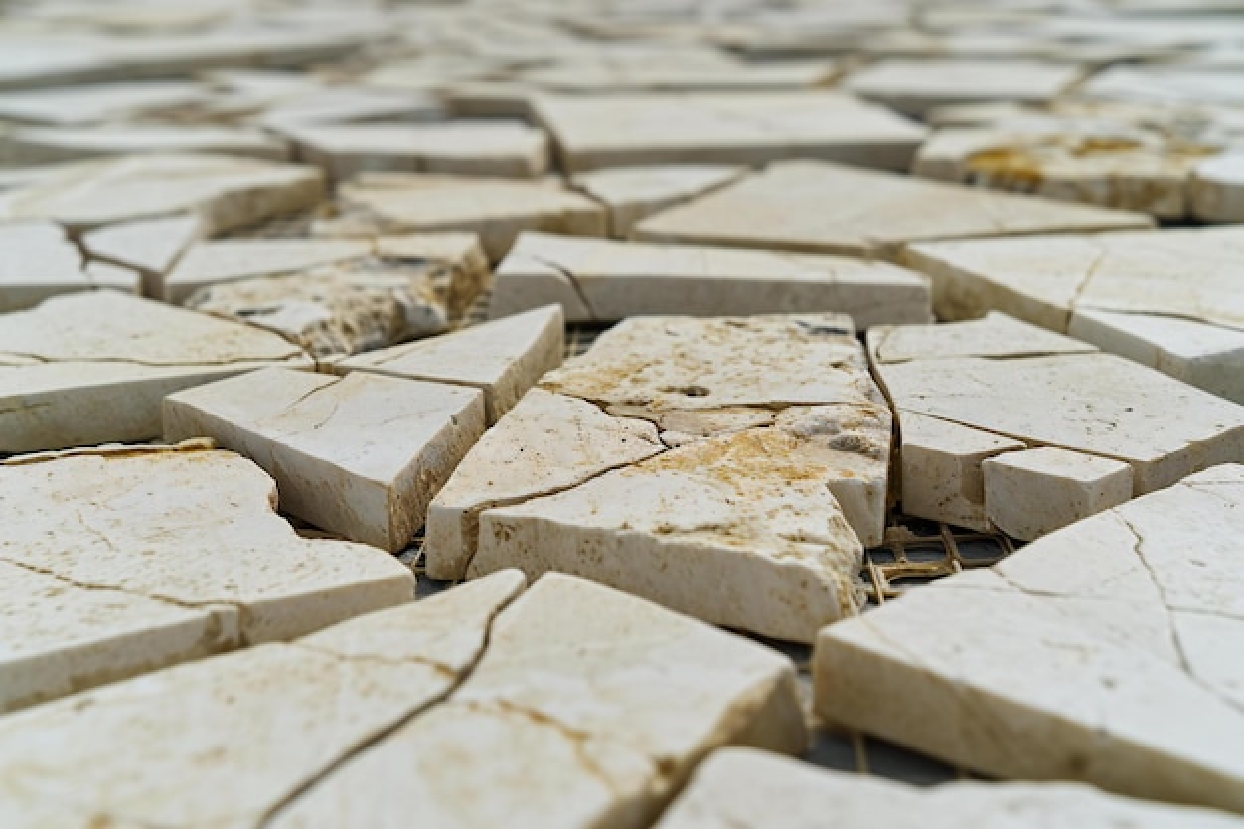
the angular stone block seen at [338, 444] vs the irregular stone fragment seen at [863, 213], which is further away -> the irregular stone fragment
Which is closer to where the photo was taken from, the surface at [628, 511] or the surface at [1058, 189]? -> the surface at [628, 511]
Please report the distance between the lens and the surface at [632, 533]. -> 54.5 centimeters
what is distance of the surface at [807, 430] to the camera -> 60.0 centimeters
